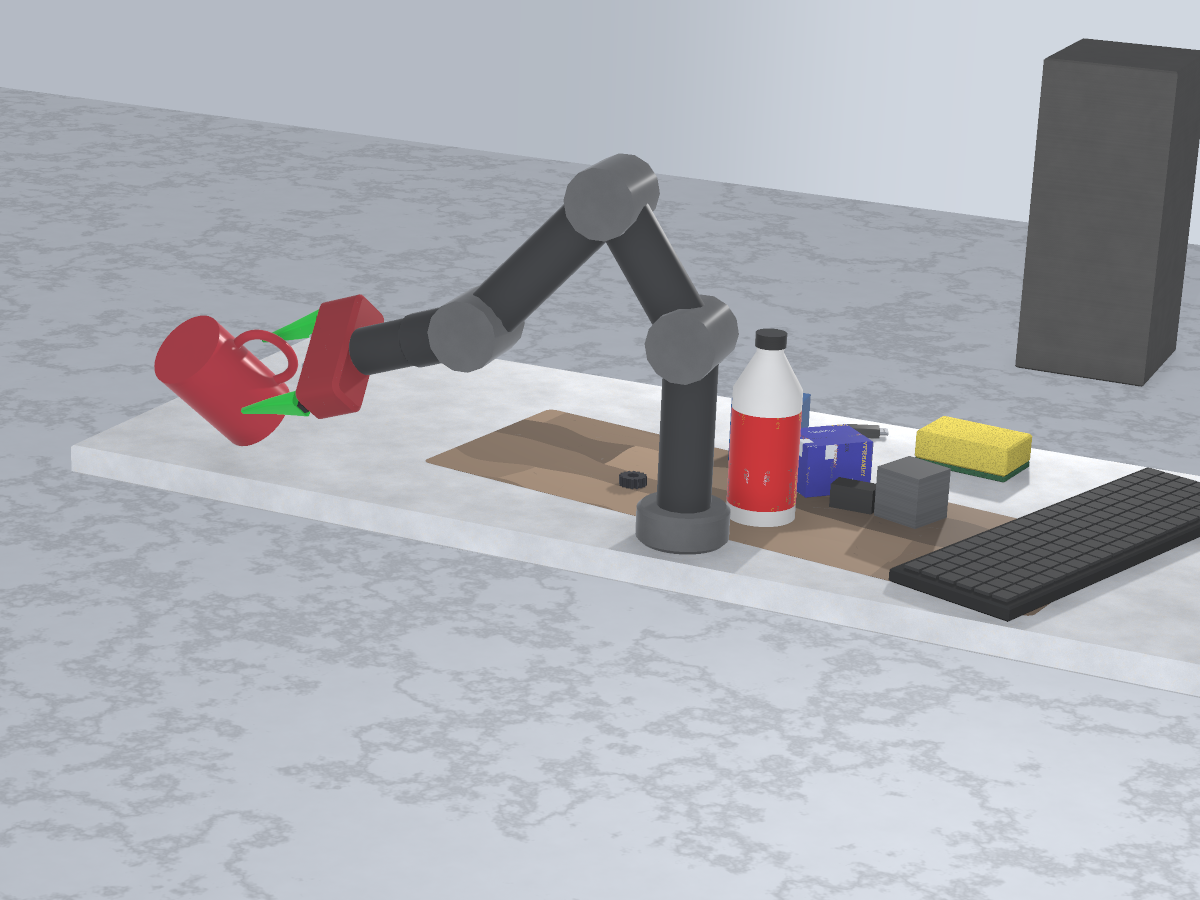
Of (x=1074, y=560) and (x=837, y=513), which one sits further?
(x=837, y=513)

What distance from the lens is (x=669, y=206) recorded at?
22.991ft

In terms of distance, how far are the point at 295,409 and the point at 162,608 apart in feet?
5.800

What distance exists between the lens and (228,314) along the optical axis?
18.959 ft

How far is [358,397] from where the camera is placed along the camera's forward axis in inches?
93.55

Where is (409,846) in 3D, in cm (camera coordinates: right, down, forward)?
(-25.2, 52.5, 333.4)

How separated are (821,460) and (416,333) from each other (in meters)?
0.429

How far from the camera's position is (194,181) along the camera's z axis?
7.081 m

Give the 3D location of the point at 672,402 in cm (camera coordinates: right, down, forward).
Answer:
(6.6, -4.3, 229.1)

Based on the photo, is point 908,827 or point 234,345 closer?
point 234,345

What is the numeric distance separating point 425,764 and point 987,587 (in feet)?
4.957

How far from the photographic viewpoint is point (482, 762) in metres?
3.585

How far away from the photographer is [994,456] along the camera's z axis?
2.543 metres

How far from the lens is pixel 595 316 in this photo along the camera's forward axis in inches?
231.58

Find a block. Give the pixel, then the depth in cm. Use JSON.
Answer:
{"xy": [852, 495], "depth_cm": 244.2}

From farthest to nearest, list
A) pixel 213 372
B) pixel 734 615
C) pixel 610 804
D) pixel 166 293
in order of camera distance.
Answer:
1. pixel 166 293
2. pixel 734 615
3. pixel 610 804
4. pixel 213 372

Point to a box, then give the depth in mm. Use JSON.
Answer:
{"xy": [832, 458], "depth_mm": 2475}

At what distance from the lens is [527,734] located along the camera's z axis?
368.0 centimetres

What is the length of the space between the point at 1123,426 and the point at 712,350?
3.130m
